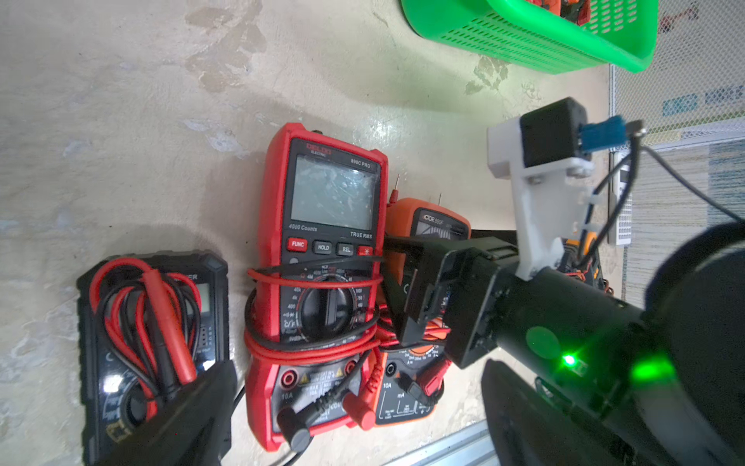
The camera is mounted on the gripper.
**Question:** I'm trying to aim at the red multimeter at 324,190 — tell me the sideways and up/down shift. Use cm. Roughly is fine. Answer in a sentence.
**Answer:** For a straight-on approach to the red multimeter at 324,190, shift the end effector 2 cm left and 3 cm up.

